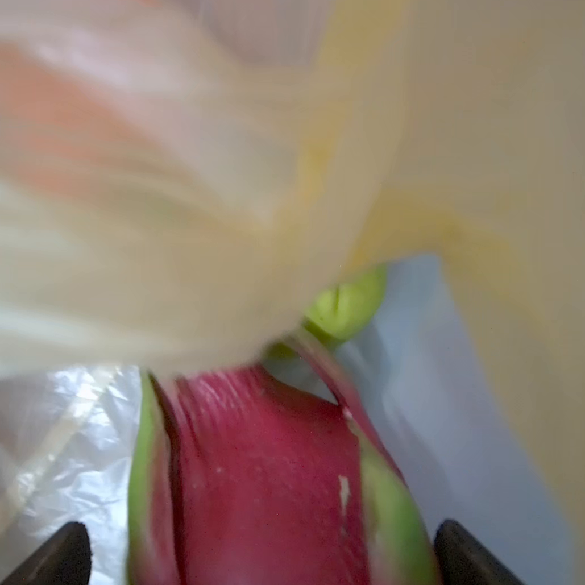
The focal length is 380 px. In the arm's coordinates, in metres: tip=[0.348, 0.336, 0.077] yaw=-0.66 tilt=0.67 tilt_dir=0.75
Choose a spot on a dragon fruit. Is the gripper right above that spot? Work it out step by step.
Dragon fruit: pixel (259, 493)
Where the gripper would land: (262, 543)
Offset right in the image ≈ -0.003 m
Offset up in the image ≈ 0.013 m
Image right, in the arm's axes = (cos(yaw), sin(yaw)) = (cos(-0.66), sin(-0.66)) = (0.790, -0.613)
Image up, in the arm's axes = (-sin(yaw), cos(yaw)) = (0.613, 0.790)
Move = offset right * image right + offset up * image up = -0.003 * (0.790, -0.613) + 0.013 * (0.613, 0.790) = (0.006, 0.012) m
New position = tip + move = (0.348, 0.336) + (0.006, 0.012) = (0.354, 0.348) m
Distance to move = sqrt(0.006^2 + 0.012^2) = 0.013 m
Lined up (within 0.02 m)? 0.013 < 0.02, so yes
